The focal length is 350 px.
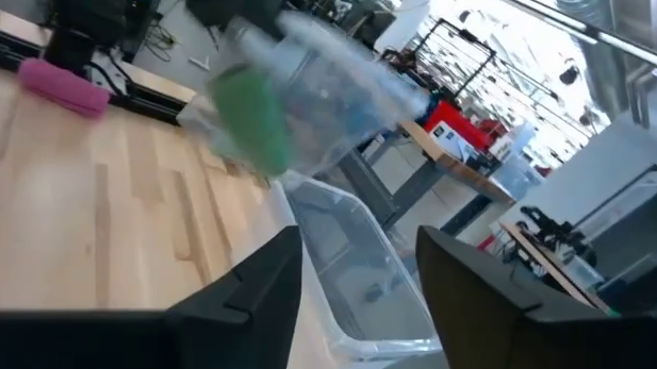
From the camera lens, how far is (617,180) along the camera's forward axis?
3.141m

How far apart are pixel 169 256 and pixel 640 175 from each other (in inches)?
148.69

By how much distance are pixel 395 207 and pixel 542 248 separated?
6.340ft

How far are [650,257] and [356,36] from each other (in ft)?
11.391

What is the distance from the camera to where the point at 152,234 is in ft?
1.456

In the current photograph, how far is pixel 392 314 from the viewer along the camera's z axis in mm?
453

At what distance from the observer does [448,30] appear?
392.0 centimetres

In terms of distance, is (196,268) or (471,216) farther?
(471,216)

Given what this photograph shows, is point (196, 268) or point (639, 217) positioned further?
point (639, 217)

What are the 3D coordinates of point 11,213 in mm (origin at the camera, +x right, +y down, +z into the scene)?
(-323, 29, 350)

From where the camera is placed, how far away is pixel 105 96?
1.744 ft

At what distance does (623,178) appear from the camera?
3120mm

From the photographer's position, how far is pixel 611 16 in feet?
10.533

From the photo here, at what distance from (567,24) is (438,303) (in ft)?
14.097

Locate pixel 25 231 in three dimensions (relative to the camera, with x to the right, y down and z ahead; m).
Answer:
(-0.305, 0.047, 0.345)

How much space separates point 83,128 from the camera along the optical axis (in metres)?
0.501

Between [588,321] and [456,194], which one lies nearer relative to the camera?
[588,321]
